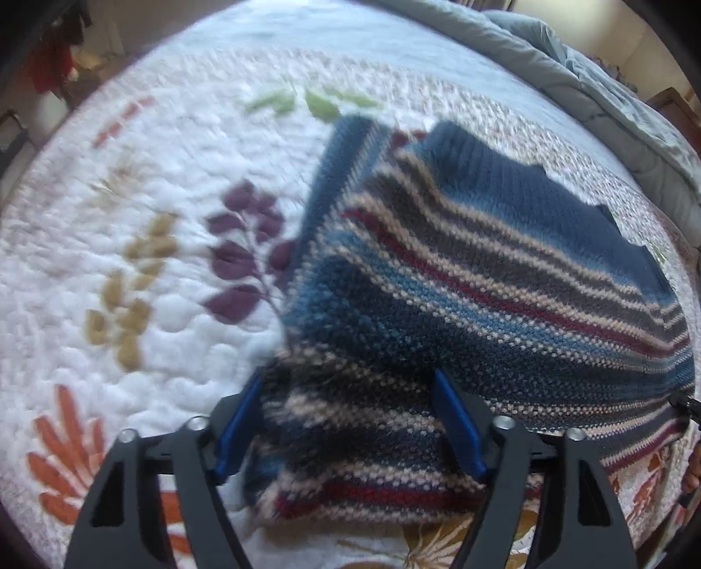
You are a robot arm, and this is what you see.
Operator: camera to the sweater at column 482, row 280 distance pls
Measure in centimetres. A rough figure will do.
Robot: Approximately 13 centimetres.
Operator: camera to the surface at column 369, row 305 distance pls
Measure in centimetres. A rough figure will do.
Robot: Approximately 11 centimetres.
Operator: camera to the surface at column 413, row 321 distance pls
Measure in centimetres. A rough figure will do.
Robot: Approximately 11 centimetres.
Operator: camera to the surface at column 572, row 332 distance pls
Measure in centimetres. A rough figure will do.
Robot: Approximately 12 centimetres.
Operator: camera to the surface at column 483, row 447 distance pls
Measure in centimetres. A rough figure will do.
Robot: Approximately 6 centimetres.
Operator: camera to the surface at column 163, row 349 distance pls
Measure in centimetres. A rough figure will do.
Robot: Approximately 11 centimetres.
